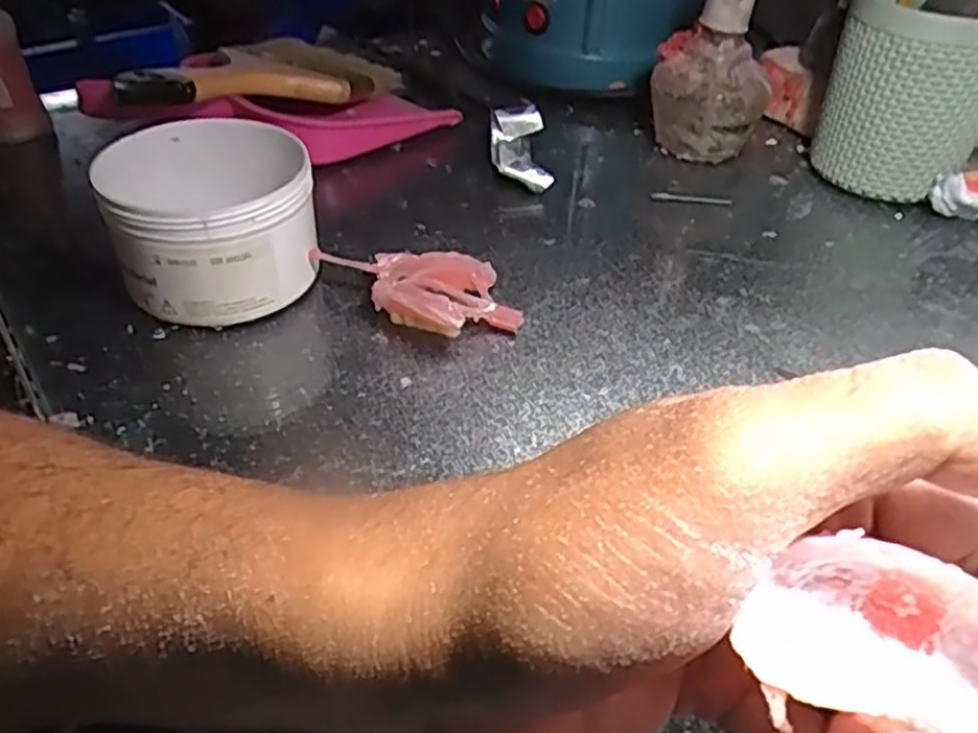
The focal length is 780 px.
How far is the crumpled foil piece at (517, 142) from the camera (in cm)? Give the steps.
Edges: (518, 106), (535, 194)
Real size ≈ 5.5 cm
Apparent size = √((535 - 518)² + (194 - 106)²) = 90 px
Distance = focal length · real size / apparent size = 780 · 5.5 / 90 = 47.7 cm
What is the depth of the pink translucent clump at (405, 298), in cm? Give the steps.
Edges: (311, 252), (523, 322)
Real size ≈ 10.6 cm
Apparent size = √((523 - 311)² + (322 - 252)²) = 223 px
Distance = focal length · real size / apparent size = 780 · 10.6 / 223 = 37.1 cm
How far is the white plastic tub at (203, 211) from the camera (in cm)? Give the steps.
Edges: (88, 182), (313, 182)
Real size ≈ 10.6 cm
Apparent size = 313 - 88 = 225 px
Distance = focal length · real size / apparent size = 780 · 10.6 / 225 = 36.7 cm
